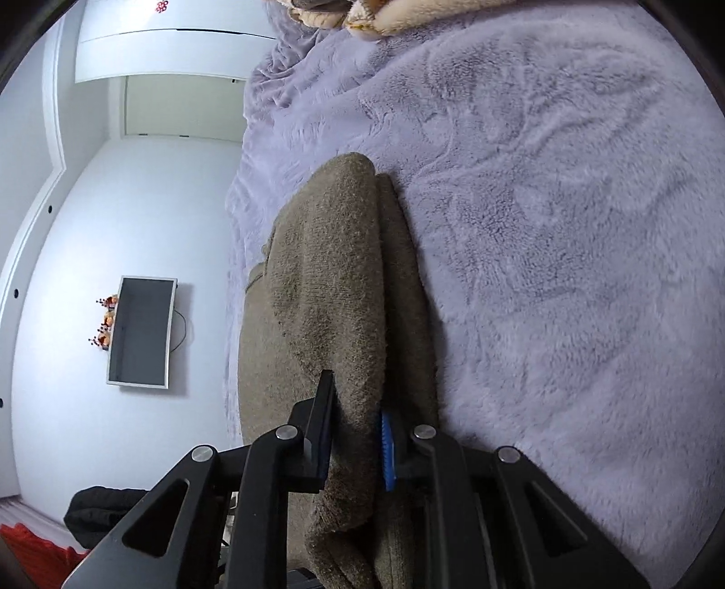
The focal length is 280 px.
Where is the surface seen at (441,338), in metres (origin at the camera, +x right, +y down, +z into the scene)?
(0.027, 0.015, 0.091)

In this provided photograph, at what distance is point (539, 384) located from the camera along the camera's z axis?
0.056 meters

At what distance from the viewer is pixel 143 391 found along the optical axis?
129.0 cm

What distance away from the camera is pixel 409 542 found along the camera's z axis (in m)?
0.067

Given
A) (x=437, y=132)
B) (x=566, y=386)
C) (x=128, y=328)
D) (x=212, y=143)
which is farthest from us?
(x=212, y=143)

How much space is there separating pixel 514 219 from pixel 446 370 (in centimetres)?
5.2

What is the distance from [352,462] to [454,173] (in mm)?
104

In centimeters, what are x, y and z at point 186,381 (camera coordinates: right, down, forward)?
(-112.2, 53.8, 146.7)

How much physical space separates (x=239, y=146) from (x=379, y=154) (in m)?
3.276

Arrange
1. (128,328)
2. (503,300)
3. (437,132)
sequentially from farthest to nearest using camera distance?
(128,328)
(437,132)
(503,300)

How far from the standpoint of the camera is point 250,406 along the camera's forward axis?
0.188m

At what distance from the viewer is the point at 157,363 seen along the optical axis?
1.386 m

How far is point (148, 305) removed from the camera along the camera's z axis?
1.509 metres

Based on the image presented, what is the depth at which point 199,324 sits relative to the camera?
167.1 centimetres

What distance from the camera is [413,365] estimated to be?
9.2 centimetres

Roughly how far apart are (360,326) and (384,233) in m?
0.040

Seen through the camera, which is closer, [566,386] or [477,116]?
[566,386]

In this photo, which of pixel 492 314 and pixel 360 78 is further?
pixel 360 78

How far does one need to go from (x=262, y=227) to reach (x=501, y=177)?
0.402 meters

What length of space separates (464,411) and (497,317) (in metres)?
0.031

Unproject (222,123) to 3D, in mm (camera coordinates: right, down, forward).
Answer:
(-1417, -1795, 2235)

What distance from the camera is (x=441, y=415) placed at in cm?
8.6

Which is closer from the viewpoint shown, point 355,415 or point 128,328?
point 355,415
